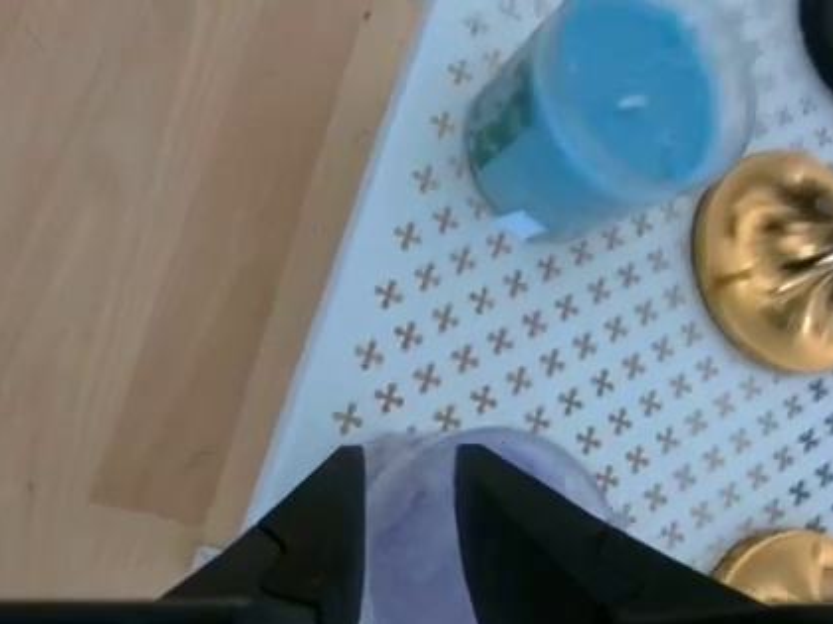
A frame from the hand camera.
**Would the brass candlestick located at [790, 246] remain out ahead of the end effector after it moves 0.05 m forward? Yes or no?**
yes

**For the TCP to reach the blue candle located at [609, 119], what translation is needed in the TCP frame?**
The blue candle located at [609, 119] is 0.045 m right, 0.056 m up and 0.049 m forward.

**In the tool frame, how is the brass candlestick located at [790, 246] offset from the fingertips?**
The TCP reaches the brass candlestick located at [790, 246] after a tool-frame translation of 0.112 m right, 0.024 m up and 0.080 m forward.

